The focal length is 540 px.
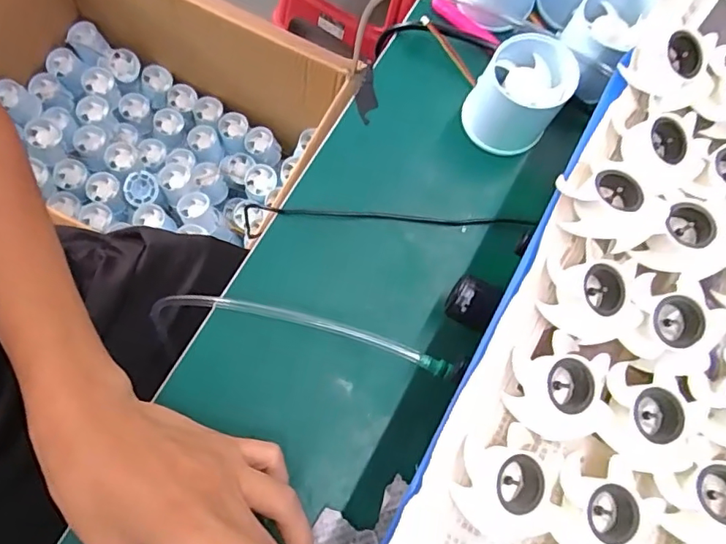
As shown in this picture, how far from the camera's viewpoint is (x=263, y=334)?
1.027 ft

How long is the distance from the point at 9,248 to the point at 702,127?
0.365 m

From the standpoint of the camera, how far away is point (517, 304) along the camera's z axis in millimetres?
240

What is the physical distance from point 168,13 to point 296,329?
0.683 m

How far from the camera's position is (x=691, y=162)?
0.899 ft

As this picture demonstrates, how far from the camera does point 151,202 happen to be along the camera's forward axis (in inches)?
32.51

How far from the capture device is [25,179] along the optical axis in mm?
305

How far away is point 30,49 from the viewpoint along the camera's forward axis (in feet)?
2.911

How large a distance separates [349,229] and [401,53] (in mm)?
143

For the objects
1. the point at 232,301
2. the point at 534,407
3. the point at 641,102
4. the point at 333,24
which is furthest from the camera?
the point at 333,24

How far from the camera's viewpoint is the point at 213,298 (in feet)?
1.044

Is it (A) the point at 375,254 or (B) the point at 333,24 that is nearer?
(A) the point at 375,254

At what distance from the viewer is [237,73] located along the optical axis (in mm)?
849

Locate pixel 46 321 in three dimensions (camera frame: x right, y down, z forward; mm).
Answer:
(-170, 26, 269)

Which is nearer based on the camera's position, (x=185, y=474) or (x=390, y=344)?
(x=185, y=474)

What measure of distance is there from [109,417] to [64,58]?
2.769ft

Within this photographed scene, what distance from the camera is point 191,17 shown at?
0.773 meters

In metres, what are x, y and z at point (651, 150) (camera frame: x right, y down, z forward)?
(0.133, -0.056, 0.270)

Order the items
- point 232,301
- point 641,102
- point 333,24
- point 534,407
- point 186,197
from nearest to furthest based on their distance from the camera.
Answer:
point 534,407 → point 641,102 → point 232,301 → point 186,197 → point 333,24

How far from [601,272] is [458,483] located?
0.357 feet

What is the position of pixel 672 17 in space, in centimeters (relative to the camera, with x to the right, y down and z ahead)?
(15.4, -12.7, 29.3)

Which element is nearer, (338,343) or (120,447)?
(120,447)

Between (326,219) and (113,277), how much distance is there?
0.246 metres
